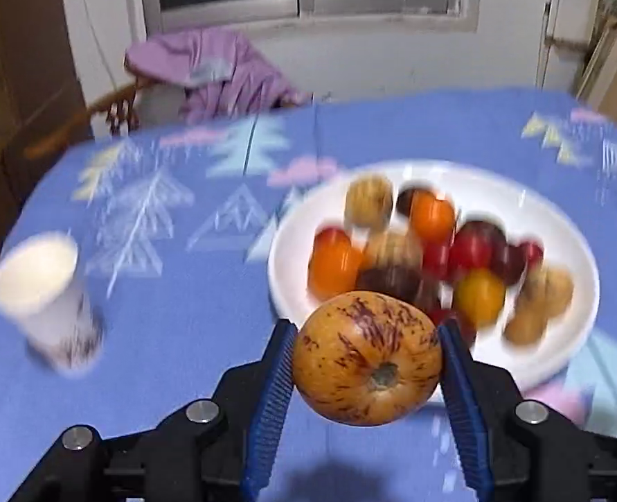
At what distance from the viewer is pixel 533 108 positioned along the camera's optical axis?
1.867ft

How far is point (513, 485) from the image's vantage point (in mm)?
62

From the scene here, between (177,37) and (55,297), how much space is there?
3.228ft

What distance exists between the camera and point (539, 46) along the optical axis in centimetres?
128.9

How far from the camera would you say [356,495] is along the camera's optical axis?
0.214 metres

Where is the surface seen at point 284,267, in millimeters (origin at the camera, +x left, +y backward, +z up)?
(18, -322, -12)

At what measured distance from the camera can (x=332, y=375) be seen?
0.102 metres

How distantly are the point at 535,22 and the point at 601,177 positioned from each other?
1176 millimetres

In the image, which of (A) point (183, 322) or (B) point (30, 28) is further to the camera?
(B) point (30, 28)

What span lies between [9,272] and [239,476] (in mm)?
284

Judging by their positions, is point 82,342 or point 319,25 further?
point 319,25

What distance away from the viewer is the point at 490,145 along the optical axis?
0.497 metres

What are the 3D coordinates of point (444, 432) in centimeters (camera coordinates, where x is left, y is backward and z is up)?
(-8.1, -23.8, -11.4)

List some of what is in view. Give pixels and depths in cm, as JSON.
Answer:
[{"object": "crowded white plate", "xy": [569, 247], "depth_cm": 31.0}, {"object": "speckled fruit", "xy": [367, 358], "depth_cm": 10.1}, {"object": "blue tablecloth", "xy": [177, 317], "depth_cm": 32.8}]

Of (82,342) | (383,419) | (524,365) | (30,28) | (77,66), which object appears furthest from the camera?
(77,66)

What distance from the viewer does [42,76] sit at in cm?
99.4

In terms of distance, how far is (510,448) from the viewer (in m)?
0.068

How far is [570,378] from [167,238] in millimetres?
372
